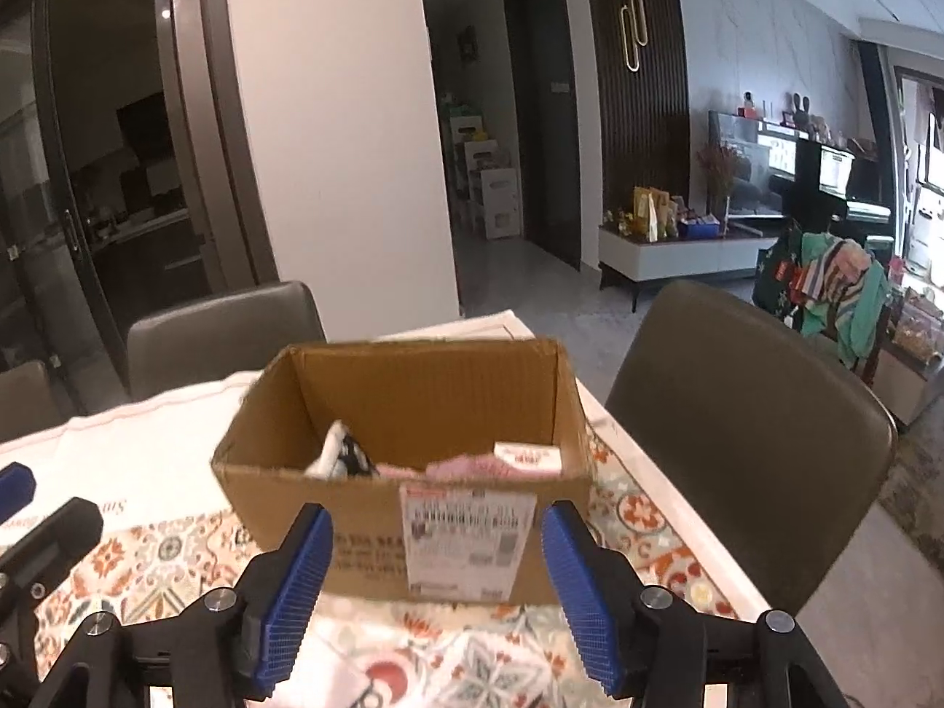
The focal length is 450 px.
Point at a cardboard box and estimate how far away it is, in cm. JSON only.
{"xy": [415, 401], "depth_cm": 37.6}
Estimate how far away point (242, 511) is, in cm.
27.3
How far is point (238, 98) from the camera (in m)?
1.028
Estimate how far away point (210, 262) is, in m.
1.502
